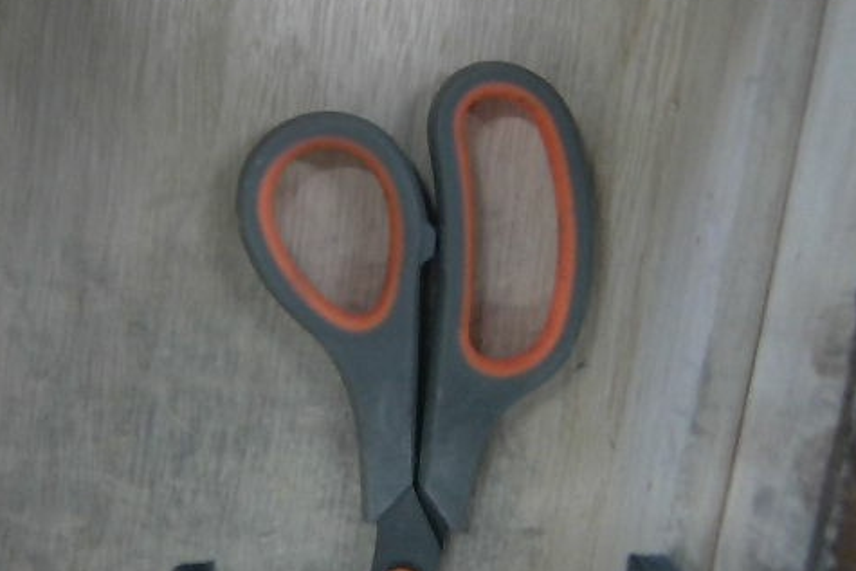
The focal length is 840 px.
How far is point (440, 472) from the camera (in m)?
0.189
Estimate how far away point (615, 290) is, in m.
0.194
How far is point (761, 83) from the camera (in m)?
0.159
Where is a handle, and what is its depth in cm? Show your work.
Position in the image: (471, 388)
Endpoints: (439, 295), (587, 299)
Size in pixels = √((587 − 439)² + (299 − 295)²) = 148 px
Real size ≈ 3.4 cm
Distance = focal length × real size ÷ size in pixels = 840 × 3.4 ÷ 148 = 19.3 cm
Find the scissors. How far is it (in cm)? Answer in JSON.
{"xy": [428, 389], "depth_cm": 18.8}
